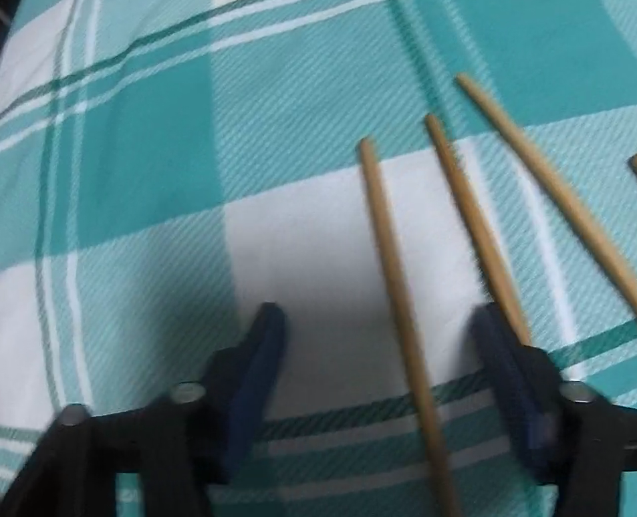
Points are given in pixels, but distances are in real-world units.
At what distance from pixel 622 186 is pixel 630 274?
32 mm

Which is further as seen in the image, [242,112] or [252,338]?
[242,112]

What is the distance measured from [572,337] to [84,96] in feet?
0.75

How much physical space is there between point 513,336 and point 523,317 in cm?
2.4

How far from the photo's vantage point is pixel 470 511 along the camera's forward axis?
107 mm

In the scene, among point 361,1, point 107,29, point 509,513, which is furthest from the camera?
point 107,29

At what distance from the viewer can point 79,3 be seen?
0.621 ft

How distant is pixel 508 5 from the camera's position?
0.13 meters

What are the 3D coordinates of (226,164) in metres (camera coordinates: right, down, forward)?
(-0.034, -0.033, 0.144)

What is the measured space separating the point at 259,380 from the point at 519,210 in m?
0.09

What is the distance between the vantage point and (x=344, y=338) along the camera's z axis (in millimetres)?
126

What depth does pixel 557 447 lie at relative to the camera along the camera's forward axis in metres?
0.07

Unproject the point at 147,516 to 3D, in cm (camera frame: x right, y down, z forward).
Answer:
(-2.9, 4.3, 5.4)

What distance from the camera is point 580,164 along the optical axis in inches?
4.62

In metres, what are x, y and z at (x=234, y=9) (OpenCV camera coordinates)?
(-0.042, -0.110, 0.159)

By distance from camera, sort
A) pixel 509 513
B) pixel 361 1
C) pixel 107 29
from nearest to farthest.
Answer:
pixel 509 513 < pixel 361 1 < pixel 107 29

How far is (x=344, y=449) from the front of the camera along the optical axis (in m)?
0.12

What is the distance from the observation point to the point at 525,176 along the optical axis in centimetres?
12.1

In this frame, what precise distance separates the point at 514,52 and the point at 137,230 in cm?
16.0

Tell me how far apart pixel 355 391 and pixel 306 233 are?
0.172ft

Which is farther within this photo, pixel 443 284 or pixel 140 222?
pixel 140 222

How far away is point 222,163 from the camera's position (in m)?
0.14

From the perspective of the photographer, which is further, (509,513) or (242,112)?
(242,112)
